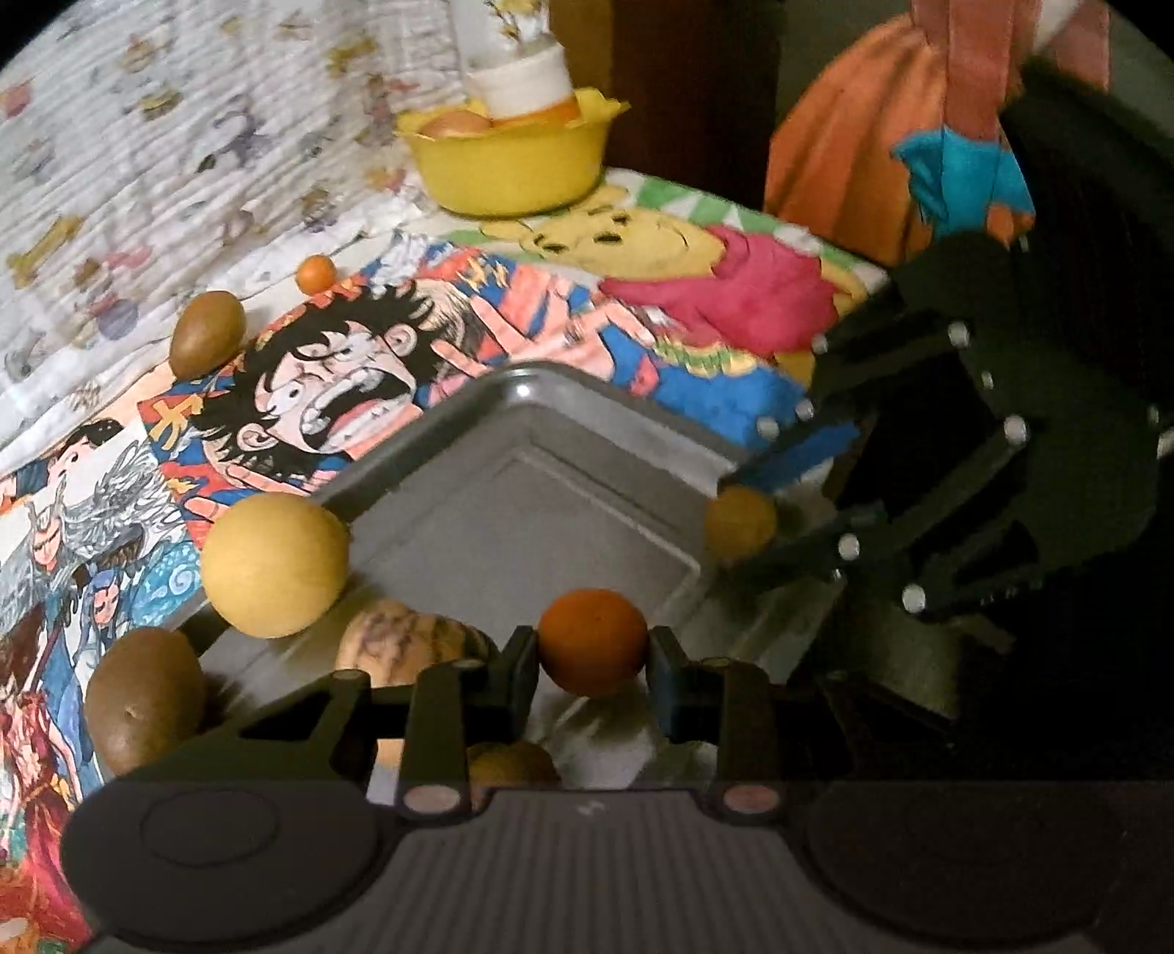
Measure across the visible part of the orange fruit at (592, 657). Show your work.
Real size ≈ 3.1 cm
Opposite edges: (592, 589), (592, 696)
Size in pixels = 696 - 589 = 107 px
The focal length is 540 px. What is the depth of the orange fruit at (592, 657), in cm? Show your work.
Depth = focal length × real size / size in pixels = 540 × 3.1 / 107 = 15.6 cm
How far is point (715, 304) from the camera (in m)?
0.316
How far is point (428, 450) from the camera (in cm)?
25.7
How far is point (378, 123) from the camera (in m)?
0.398
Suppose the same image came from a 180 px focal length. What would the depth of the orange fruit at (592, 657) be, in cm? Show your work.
Depth = focal length × real size / size in pixels = 180 × 3.1 / 107 = 5.2 cm
